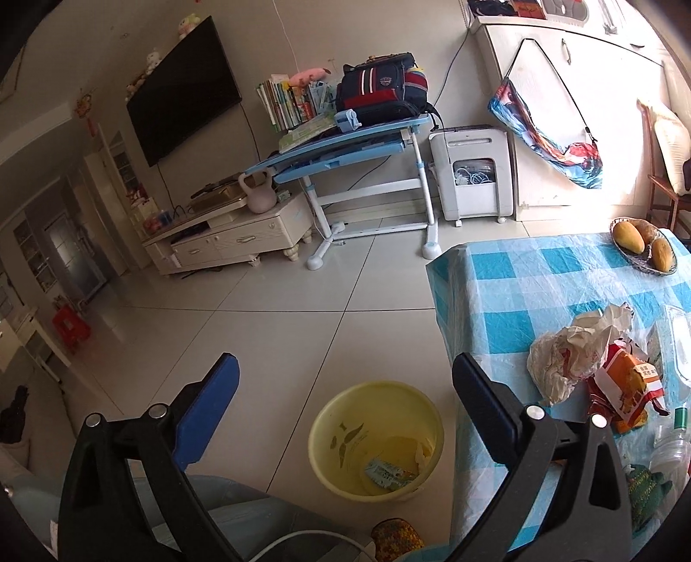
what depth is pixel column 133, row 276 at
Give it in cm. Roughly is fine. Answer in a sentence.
The distance between the lens and pixel column 133, row 276 is 280 cm.
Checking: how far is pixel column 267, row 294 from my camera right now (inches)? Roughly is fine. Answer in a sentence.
Pixel column 267, row 294 is at a depth of 51 in.
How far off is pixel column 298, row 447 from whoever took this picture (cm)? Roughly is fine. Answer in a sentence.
The camera sees pixel column 298, row 447 at a depth of 62 cm.
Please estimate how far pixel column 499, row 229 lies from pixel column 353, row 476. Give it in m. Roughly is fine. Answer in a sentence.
The estimated distance from pixel column 353, row 476 to pixel column 499, row 229 is 1.18 m.
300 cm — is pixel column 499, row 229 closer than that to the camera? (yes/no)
yes
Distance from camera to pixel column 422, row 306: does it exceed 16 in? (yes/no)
yes
